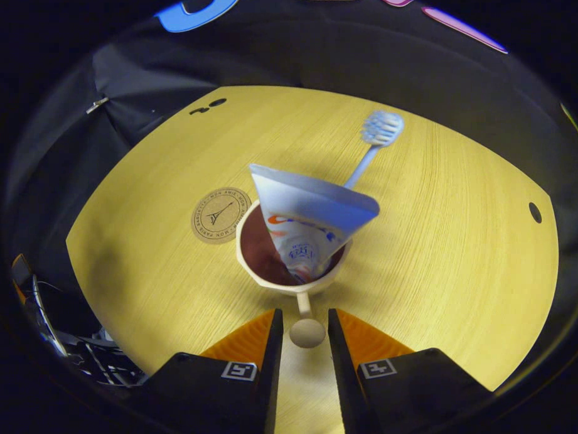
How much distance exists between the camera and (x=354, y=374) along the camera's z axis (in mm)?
59

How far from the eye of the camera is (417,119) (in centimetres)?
30.8

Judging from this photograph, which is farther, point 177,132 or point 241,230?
point 177,132

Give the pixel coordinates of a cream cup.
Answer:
(275, 278)

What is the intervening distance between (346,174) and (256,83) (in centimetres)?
44.5

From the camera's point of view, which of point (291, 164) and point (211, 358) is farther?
point (291, 164)

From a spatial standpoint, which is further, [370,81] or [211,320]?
[370,81]

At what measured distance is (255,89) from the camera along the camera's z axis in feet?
1.458

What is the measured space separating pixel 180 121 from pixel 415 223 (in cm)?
58.9

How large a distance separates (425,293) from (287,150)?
0.292 m

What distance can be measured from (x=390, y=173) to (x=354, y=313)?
0.689 ft

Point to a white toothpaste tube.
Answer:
(306,222)

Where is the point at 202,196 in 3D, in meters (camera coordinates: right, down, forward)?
(-0.129, -0.035, 0.281)

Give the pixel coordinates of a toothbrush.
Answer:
(378, 130)

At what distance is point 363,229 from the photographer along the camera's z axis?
22.1 cm

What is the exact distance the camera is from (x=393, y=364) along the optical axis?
5.5 centimetres

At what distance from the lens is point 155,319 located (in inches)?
7.66

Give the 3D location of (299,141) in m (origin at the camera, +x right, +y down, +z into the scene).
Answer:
(0.016, -0.138, 0.306)

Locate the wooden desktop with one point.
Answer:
(450,256)

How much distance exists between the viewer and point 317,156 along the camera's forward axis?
0.936 ft

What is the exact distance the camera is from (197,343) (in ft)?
0.577

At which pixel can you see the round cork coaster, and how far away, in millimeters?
(219, 215), 260 millimeters
